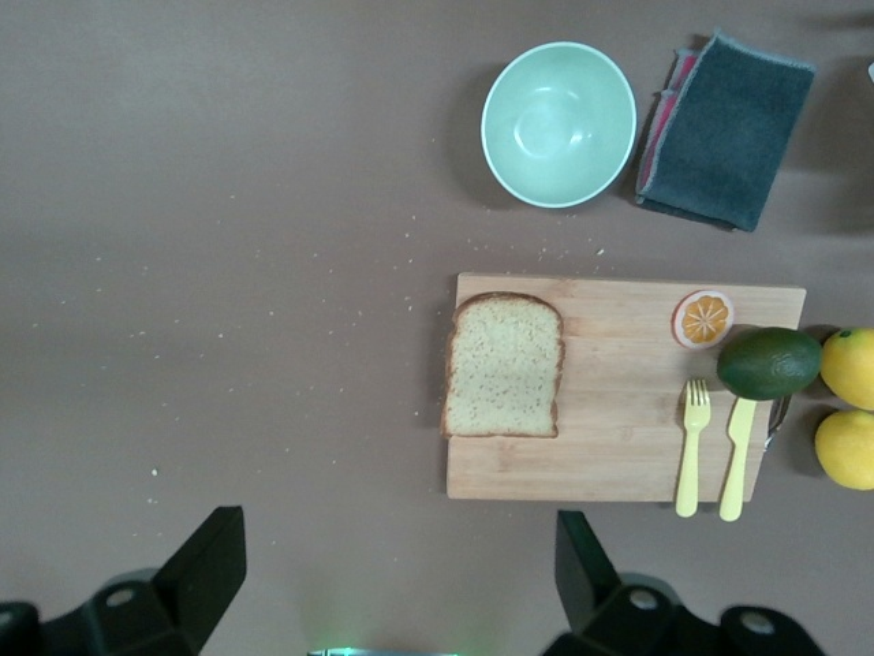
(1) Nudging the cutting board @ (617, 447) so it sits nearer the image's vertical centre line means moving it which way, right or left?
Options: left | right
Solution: left
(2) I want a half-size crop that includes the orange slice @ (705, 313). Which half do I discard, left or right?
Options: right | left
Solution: left
